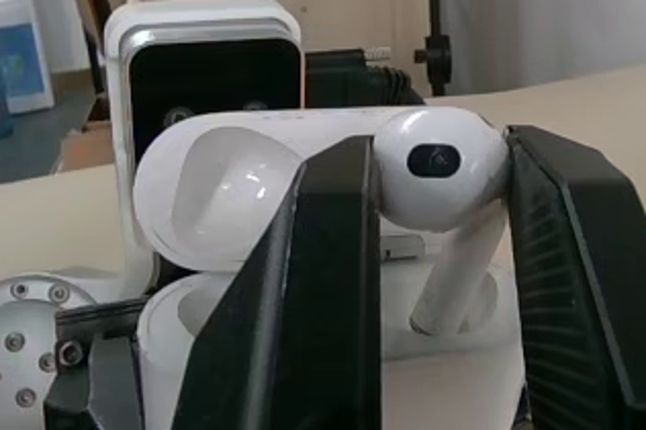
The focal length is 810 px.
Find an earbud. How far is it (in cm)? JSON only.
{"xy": [440, 160], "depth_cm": 9.7}
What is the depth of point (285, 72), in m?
0.201
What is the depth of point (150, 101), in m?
0.189
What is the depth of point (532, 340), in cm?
7.8
